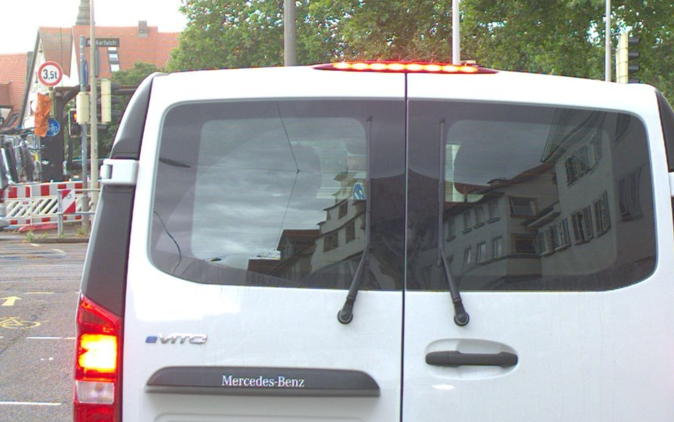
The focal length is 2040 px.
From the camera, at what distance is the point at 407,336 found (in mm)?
5418

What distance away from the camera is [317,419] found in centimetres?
542

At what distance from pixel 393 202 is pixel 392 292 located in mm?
259

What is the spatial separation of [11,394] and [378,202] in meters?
9.07

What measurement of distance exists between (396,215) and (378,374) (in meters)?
0.43

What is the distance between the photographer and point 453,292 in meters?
5.41

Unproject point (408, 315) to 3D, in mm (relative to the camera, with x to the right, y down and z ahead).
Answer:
(189, 276, 5431)

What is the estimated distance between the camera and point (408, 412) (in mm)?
5455

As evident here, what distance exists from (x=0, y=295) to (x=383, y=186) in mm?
18414

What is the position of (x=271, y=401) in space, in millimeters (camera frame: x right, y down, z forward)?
(-174, 502, 5428)

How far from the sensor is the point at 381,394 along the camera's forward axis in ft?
17.8

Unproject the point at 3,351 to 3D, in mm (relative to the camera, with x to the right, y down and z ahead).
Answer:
(-2760, 1152, 16913)

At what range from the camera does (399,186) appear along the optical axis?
5497mm

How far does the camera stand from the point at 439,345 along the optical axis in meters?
5.42

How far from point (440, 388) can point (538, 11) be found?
49409mm

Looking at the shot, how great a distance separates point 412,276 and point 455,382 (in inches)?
12.8

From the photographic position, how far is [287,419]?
5436 mm

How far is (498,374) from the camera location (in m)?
5.43
